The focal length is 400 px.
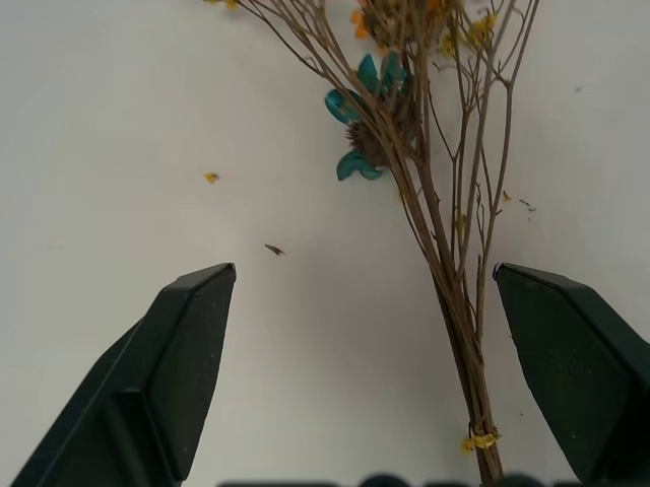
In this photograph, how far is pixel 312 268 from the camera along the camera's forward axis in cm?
15.2

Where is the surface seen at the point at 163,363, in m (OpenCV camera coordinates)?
(-0.026, 0.019, 0.064)

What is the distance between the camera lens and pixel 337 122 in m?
0.169

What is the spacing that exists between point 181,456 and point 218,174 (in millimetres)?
120

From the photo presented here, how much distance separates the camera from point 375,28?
0.541 feet

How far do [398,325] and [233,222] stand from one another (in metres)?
0.076

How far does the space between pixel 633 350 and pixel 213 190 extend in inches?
5.71

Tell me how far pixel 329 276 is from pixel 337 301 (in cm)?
1.1

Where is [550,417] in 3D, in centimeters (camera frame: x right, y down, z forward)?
(4.6, 3.5, 8.0)

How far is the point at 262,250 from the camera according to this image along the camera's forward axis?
156mm

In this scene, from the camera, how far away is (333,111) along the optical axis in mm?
166

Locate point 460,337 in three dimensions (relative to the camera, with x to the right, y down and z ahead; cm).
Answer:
(4.7, 3.2, 13.7)

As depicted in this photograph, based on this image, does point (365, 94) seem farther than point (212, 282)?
Yes

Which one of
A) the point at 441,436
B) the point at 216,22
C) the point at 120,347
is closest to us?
the point at 120,347

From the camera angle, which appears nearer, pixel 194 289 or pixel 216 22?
pixel 194 289

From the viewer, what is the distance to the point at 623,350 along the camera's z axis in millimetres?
64

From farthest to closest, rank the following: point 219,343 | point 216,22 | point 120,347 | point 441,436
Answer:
point 216,22
point 441,436
point 219,343
point 120,347

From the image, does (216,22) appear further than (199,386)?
Yes

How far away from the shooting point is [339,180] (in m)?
0.163

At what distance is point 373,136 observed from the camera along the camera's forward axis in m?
0.157

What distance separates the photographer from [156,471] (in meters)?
0.065

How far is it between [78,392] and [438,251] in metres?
0.121

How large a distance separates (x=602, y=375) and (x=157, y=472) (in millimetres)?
76
